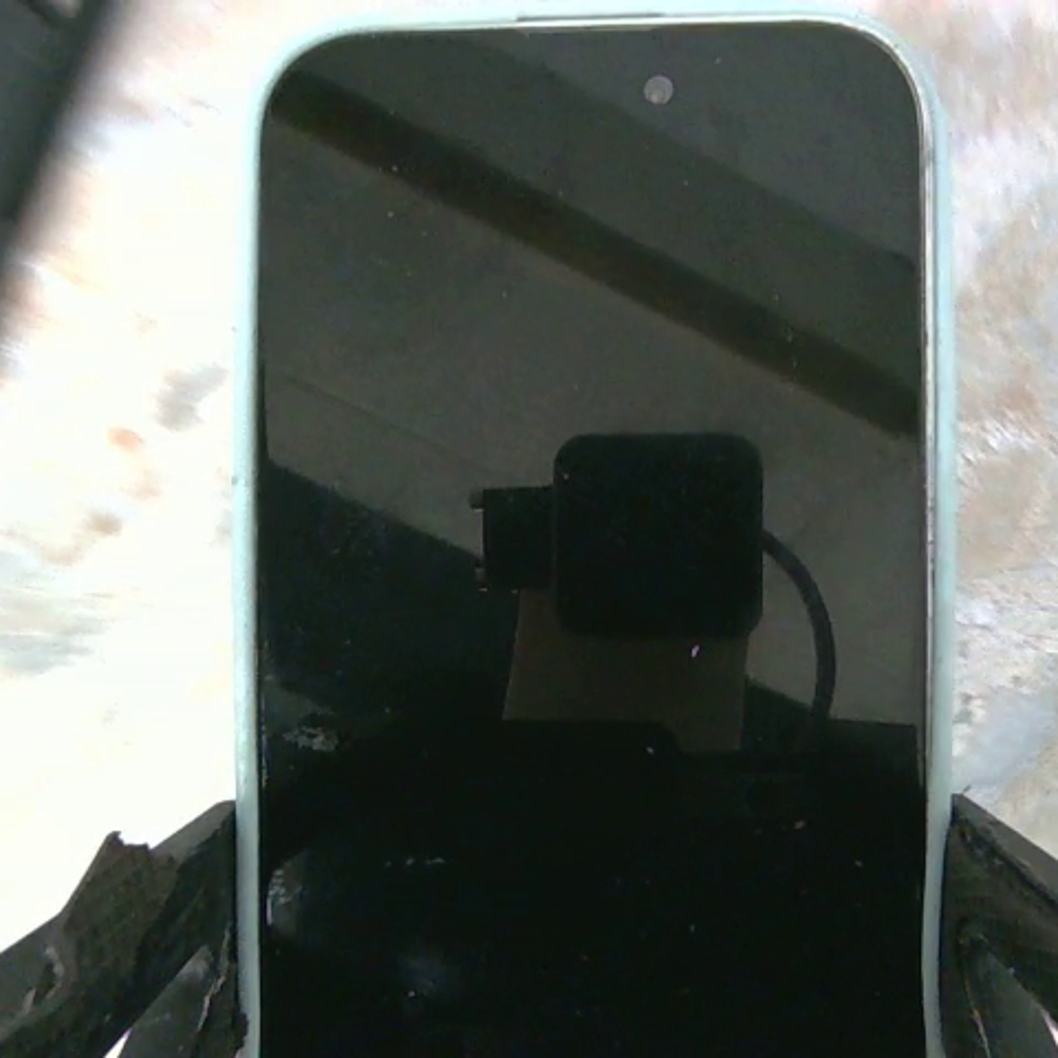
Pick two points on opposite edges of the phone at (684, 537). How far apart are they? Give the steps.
Actual span ≈ 6.9 cm
Edges: (247, 537), (933, 537)
Apparent span = 933 - 247 = 686 px
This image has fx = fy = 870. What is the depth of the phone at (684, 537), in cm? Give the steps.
Depth = focal length * actual span / apparent span = 870 * 6.9 / 686 = 8.8 cm
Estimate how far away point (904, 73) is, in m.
0.088
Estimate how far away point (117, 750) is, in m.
0.162
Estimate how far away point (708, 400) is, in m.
0.086
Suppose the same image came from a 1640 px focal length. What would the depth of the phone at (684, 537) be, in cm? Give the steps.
Depth = focal length * actual span / apparent span = 1640 * 6.9 / 686 = 16.5 cm
